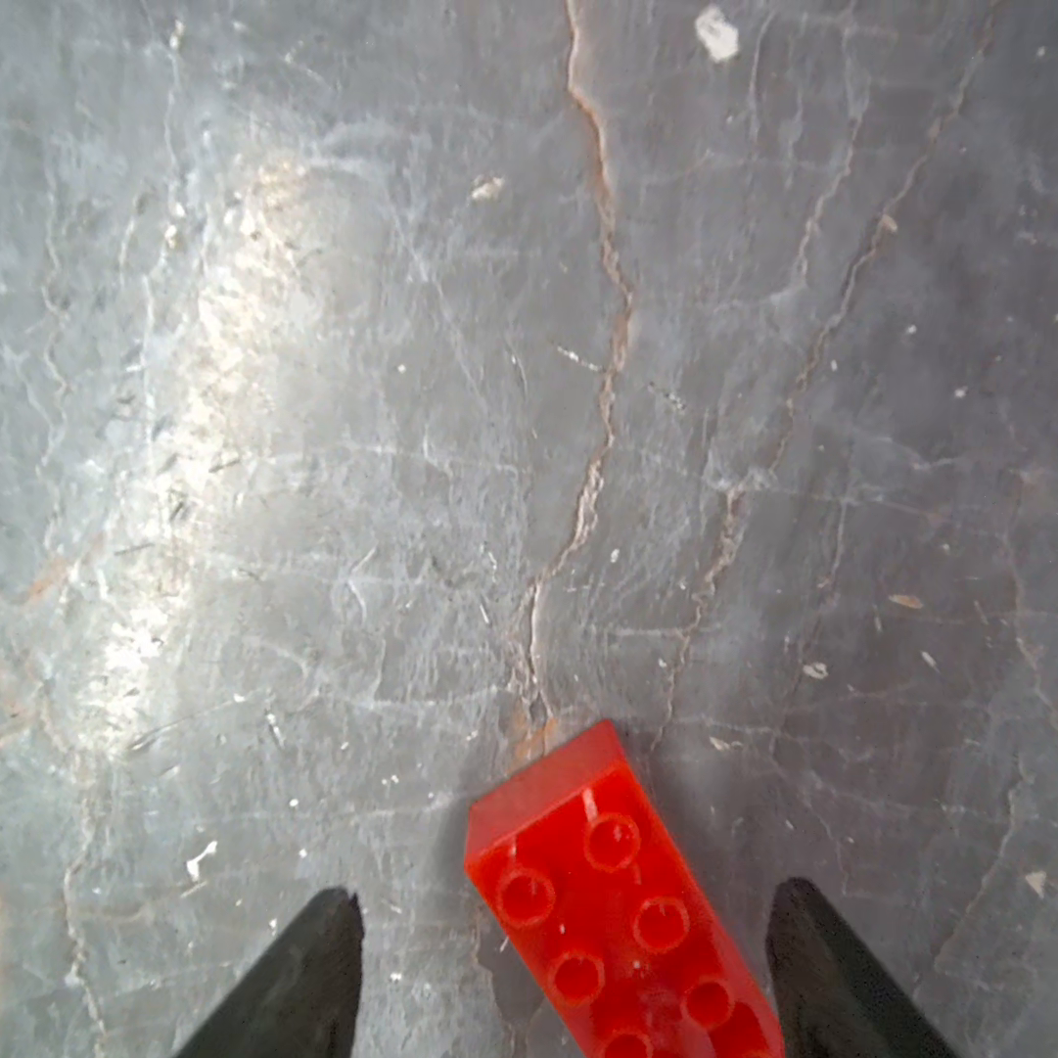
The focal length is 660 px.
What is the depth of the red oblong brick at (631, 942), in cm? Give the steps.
True size ≈ 2.8 cm
Edge pixels: (546, 996), (705, 896)
Size in the image = √((705 - 546)² + (996 - 896)²) = 188 px
Depth = focal length × true size / size in the image = 660 × 2.8 / 188 = 9.8 cm
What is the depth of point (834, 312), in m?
0.118
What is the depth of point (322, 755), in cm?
12.2
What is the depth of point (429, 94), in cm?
10.8
